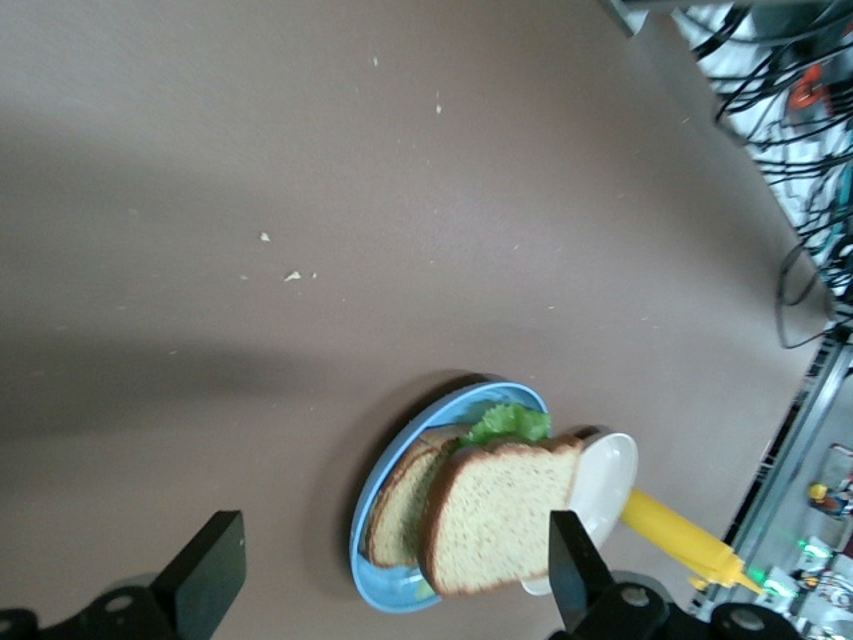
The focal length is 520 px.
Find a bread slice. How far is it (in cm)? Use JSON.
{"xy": [493, 499], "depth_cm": 37.3}
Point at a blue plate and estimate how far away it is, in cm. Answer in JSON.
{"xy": [397, 590], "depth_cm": 40.7}
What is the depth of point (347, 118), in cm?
25.8
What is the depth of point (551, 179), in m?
0.38
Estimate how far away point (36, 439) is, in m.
0.22
